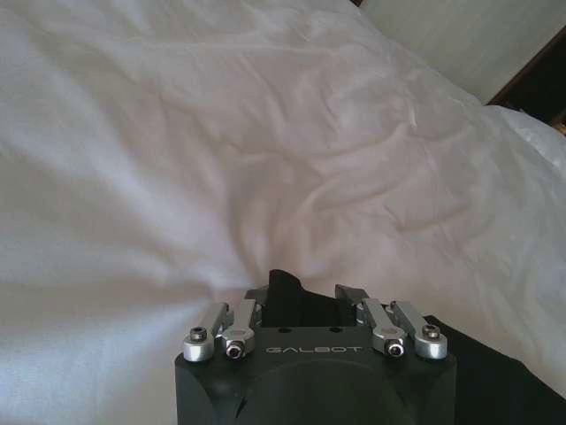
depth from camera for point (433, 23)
Point (433, 23) sits 2916 mm from the camera.

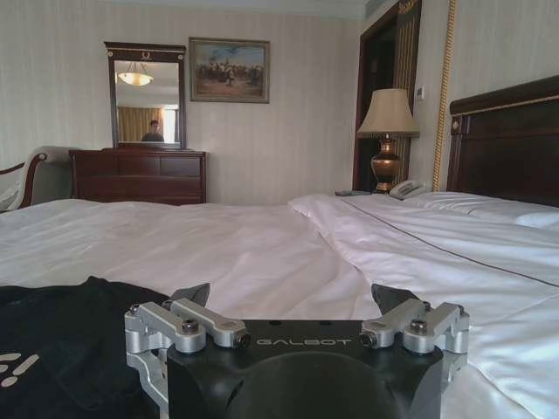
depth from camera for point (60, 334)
Point (60, 334) sits 457 mm from the camera.

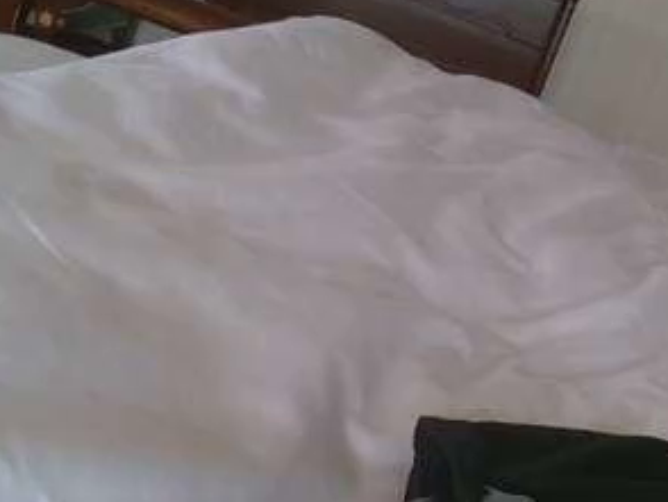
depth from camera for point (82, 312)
Point (82, 312) sits 270 mm from the camera.

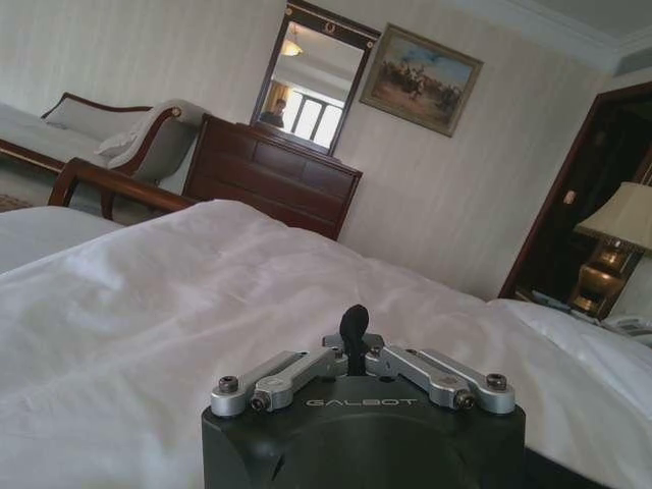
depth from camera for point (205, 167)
Point (205, 167) sits 2806 mm from the camera.

